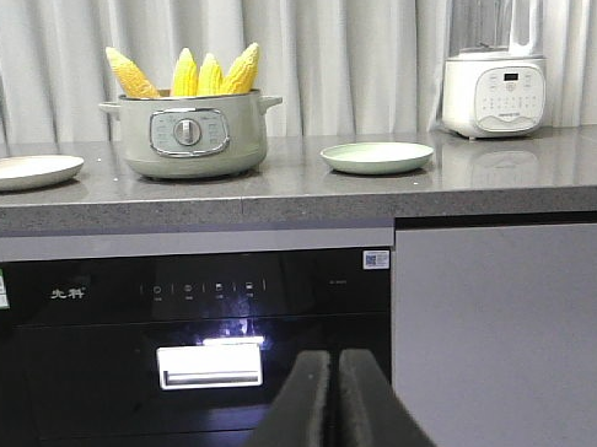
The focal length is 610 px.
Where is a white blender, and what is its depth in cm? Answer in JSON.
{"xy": [494, 60], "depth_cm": 125.4}
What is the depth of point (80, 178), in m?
1.04
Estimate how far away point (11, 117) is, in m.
1.46
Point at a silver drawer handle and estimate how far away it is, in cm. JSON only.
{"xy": [208, 365], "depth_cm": 98.1}
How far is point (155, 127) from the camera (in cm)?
93.7
